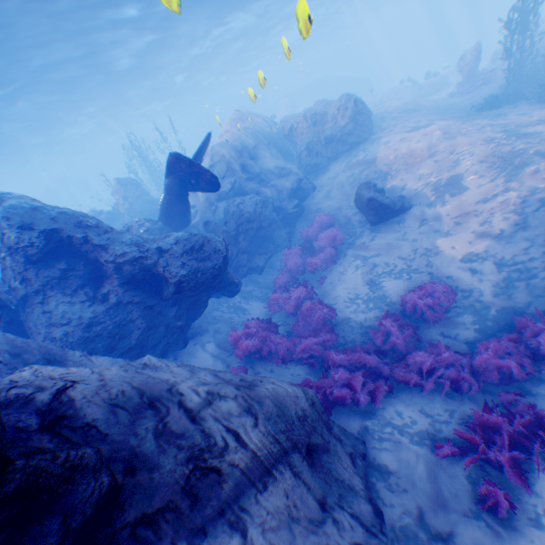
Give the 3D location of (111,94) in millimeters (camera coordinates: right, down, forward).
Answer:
(-17525, -19375, 29594)

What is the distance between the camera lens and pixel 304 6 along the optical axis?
171 inches

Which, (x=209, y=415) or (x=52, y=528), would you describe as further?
(x=209, y=415)

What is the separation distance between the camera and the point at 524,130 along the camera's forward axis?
9.85 metres

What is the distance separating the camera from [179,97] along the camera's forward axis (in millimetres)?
45375

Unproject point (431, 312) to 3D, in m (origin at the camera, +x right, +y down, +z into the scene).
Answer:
(4.41, 1.10, 7.57)

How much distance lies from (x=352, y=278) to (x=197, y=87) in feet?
157

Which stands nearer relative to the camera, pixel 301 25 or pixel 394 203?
pixel 301 25

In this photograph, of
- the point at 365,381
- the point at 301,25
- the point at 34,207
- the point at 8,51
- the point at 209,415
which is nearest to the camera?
the point at 209,415

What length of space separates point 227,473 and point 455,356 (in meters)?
5.59

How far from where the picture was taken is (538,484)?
13.0 feet

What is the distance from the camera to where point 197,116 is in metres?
77.4

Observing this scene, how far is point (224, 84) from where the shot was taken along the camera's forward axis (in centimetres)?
5175

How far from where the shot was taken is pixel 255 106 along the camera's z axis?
185 ft

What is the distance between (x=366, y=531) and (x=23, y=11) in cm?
2306

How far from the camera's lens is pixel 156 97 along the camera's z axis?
39.0 metres

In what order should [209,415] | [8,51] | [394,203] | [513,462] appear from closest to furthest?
1. [209,415]
2. [513,462]
3. [394,203]
4. [8,51]

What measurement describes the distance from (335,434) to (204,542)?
2.42 metres

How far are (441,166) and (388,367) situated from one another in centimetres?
847

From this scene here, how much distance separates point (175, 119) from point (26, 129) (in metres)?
43.9

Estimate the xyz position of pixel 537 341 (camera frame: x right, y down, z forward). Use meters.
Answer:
(5.40, 1.40, 5.55)

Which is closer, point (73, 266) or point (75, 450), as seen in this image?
point (75, 450)

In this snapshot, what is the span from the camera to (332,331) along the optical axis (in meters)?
8.41
